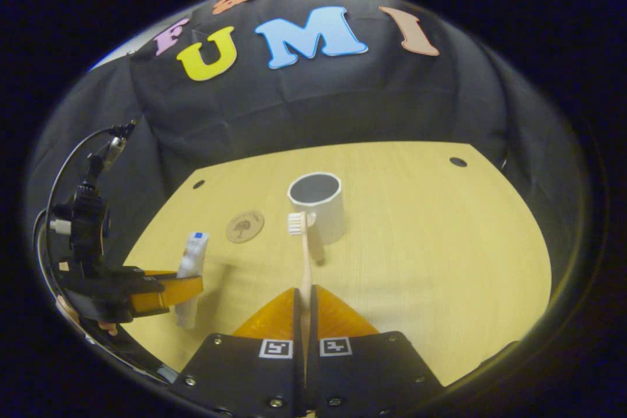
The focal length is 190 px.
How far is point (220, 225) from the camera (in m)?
0.411
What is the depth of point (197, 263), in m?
0.219
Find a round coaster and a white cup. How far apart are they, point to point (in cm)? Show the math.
Round coaster: at (245, 225), depth ≈ 38.4 cm
White cup: at (314, 190), depth ≈ 31.5 cm
Offset in the image plane ≈ 16.1 cm
Depth offset = 38.4 − 31.5 = 6.9 cm
Distance = √(offset in the image plane² + depth offset²) = √(16.1² + 6.9²) = 17.5 cm
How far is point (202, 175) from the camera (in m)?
0.705
